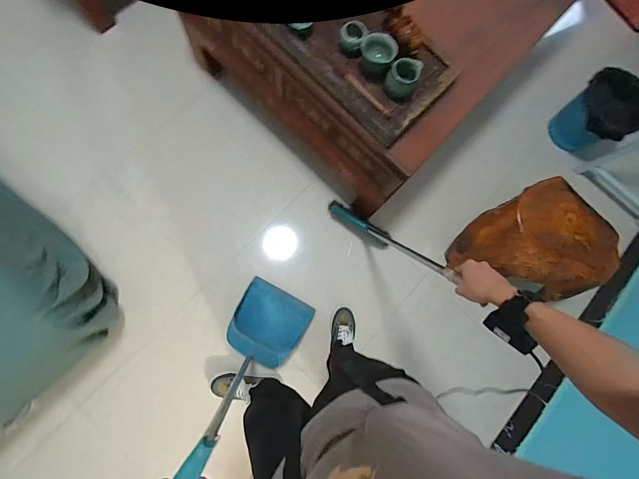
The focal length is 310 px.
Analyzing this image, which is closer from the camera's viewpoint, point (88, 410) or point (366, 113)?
point (366, 113)

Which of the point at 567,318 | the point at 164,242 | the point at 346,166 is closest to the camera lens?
the point at 567,318

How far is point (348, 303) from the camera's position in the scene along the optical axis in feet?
4.026

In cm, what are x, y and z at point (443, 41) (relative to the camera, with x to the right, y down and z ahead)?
(43.7, -69.8, 109.7)

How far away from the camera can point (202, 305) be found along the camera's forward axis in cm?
116.0

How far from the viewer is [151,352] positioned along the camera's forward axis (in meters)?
1.101

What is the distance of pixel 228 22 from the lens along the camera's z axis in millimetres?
920

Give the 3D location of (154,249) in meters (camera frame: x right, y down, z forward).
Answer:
(-0.622, 0.039, 1.171)

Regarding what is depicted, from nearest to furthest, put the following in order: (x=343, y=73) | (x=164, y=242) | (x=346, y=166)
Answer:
(x=343, y=73), (x=346, y=166), (x=164, y=242)

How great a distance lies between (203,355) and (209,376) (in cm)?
7.4

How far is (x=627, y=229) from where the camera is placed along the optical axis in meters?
1.458

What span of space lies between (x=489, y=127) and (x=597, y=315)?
0.926 metres

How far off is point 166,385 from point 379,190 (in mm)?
991

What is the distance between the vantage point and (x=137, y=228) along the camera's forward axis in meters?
1.180

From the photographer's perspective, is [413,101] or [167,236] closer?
[413,101]

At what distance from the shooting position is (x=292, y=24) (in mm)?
747

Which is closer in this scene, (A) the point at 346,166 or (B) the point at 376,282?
(A) the point at 346,166

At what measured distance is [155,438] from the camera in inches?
42.28

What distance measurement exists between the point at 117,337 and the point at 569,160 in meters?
2.011

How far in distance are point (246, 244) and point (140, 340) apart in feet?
1.646

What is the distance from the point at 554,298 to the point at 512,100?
901 millimetres

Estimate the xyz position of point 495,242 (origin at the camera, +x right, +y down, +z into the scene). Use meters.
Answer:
(0.613, 0.012, 1.079)

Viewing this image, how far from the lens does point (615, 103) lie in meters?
1.185
